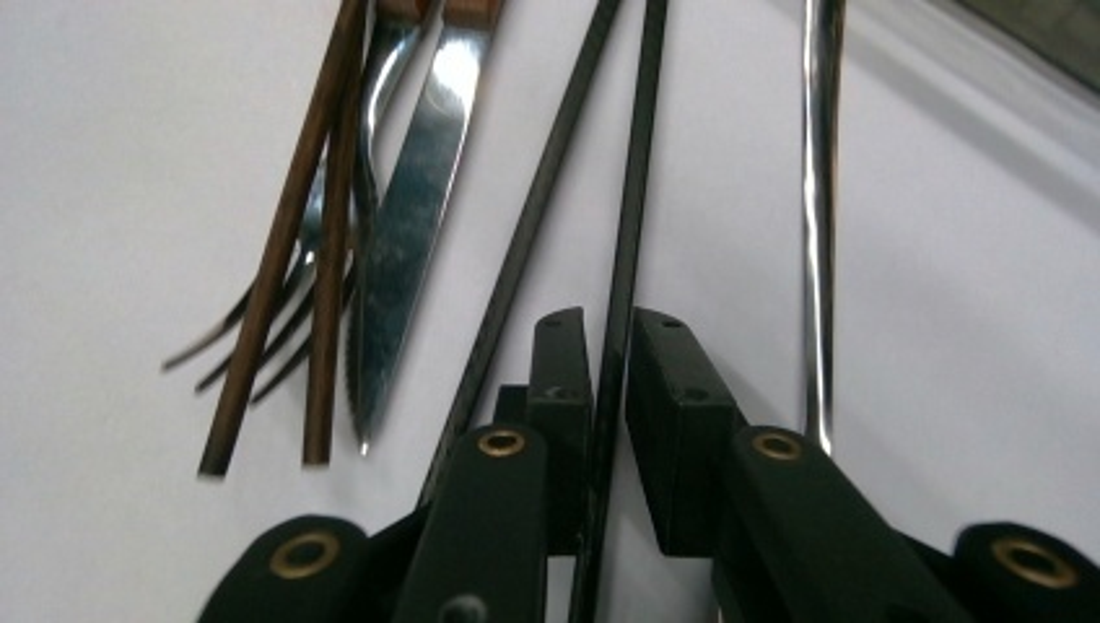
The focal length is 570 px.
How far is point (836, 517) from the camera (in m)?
0.055
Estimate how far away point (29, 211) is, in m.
0.136
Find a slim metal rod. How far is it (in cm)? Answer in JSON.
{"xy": [629, 245], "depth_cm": 12.7}
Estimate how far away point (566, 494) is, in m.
0.073
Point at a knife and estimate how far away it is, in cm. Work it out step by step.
Pixel: (413, 203)
Endpoints: (379, 210), (436, 228)
Size in the image = sqrt((436 - 379)^2 + (228 - 210)^2) = 60 px
Physical size: about 1.4 cm
Depth = focal length * physical size / size in the image = 570 * 1.4 / 60 = 13.3 cm
